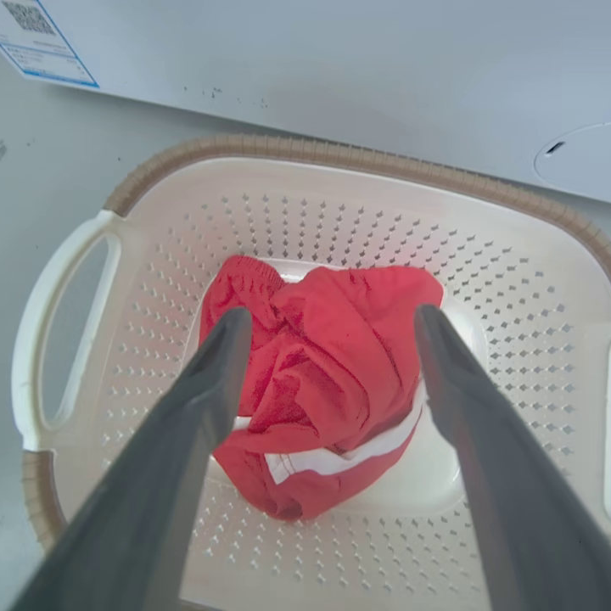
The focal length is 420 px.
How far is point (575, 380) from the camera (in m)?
0.255
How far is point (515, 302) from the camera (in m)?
0.302
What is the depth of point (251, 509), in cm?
29.7
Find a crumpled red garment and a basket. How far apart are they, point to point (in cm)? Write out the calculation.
Crumpled red garment: pixel (320, 372), depth ≈ 27.0 cm
Basket: pixel (395, 182), depth ≈ 23.7 cm
Gap in the image plane ≈ 12.3 cm
Depth gap = 27.0 - 23.7 = 3.3 cm
Straight-line distance = sqrt(gap in the image plane^2 + depth gap^2) = sqrt(12.3^2 + 3.3^2) = 12.7 cm
